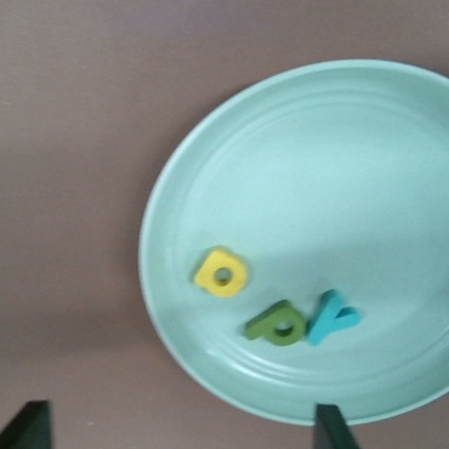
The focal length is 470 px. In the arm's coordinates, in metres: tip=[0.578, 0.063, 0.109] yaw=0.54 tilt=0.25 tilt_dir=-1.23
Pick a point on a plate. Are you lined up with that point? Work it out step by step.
Plate: pixel (367, 180)
Spot straight below the gripper: (205, 290)
Error right in the image ≈ 0.083 m
Error up in the image ≈ 0.060 m
Image right, in the arm's axes = (cos(yaw), sin(yaw)) = (cos(0.54), sin(0.54)) = (0.858, 0.514)
Image up, in the arm's axes = (-sin(yaw), cos(yaw)) = (-0.514, 0.858)
Move = error right × image right + error up × image up = 0.083 × (0.858, 0.514) + 0.060 × (-0.514, 0.858) = (0.040, 0.094) m
New position = tip + move = (0.578, 0.063) + (0.040, 0.094) = (0.618, 0.157) m
Distance to move = √(0.040² + 0.094²) = 0.102 m
Lined up (within 0.02 m)? 0.102 ≥ 0.02, so no
